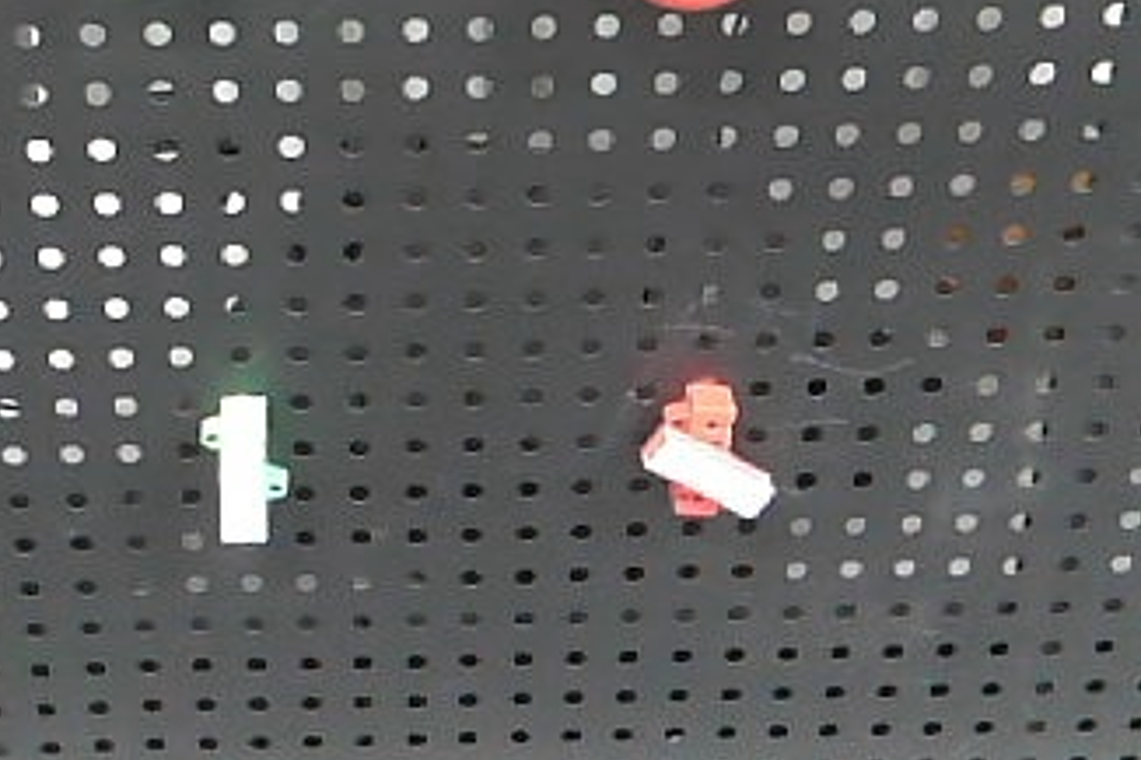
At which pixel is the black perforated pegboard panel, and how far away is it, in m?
(68, 71), 0.422 m
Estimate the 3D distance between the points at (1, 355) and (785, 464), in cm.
21.8
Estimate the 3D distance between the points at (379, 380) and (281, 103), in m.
0.087
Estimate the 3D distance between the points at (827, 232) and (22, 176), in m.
0.209
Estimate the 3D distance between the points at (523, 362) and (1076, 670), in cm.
20.8
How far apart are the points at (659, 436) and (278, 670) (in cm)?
14.1
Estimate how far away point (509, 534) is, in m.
0.492
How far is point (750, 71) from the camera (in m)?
0.429
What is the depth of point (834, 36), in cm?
42.7
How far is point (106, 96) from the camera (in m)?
0.428
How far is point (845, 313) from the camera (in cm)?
46.3
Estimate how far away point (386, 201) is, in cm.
44.5
